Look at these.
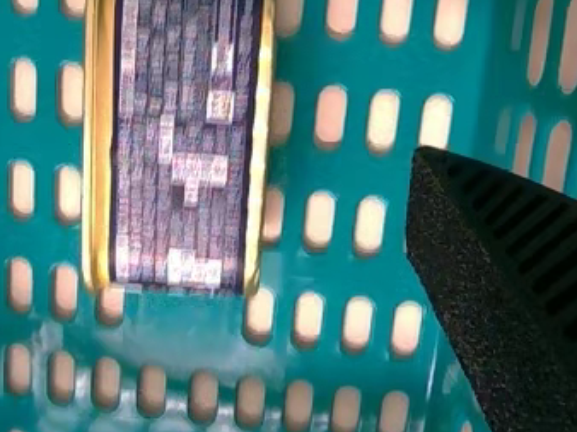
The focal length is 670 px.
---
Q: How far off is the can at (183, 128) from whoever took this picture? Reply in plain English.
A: Around 18.1 centimetres.
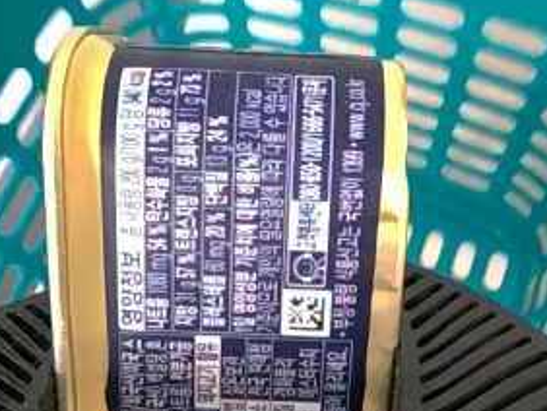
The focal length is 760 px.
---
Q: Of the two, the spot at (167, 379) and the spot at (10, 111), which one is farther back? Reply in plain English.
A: The farther one is the spot at (10, 111).
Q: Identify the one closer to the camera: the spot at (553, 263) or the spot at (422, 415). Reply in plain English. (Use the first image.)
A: That's the spot at (553, 263).
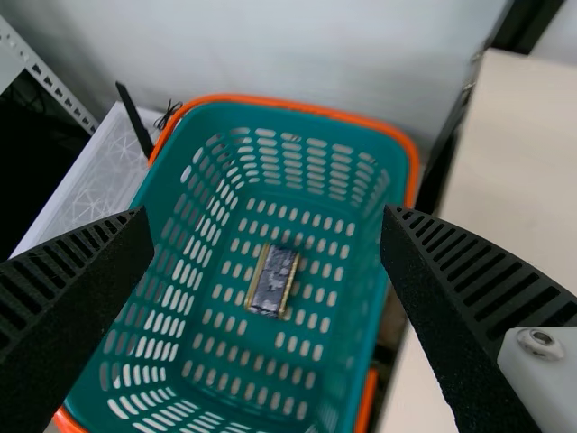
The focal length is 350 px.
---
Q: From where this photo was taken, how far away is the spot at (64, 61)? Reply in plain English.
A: 83.3 centimetres or so.
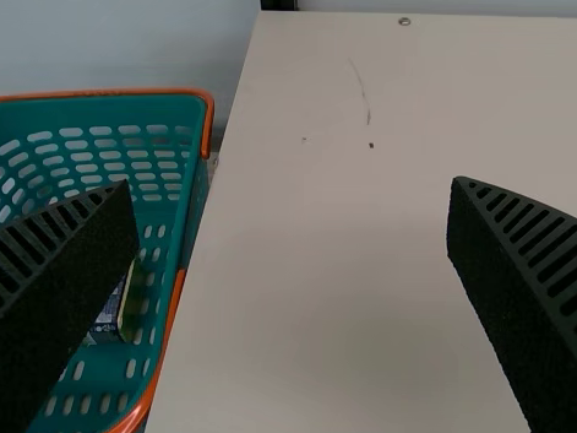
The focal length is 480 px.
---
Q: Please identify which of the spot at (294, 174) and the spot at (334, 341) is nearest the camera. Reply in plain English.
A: The spot at (334, 341) is the nearer one.
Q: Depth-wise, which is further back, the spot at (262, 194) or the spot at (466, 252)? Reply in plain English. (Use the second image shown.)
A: The spot at (466, 252) sits farther back.
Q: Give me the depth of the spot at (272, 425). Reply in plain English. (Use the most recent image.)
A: 27.2 centimetres.
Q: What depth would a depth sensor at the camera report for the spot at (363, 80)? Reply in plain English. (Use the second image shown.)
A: Estimated at 10.3 centimetres.
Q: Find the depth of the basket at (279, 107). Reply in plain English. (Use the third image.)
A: I'd estimate 42.5 centimetres.
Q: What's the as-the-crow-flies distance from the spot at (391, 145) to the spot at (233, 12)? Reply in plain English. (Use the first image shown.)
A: About 8.5 centimetres apart.
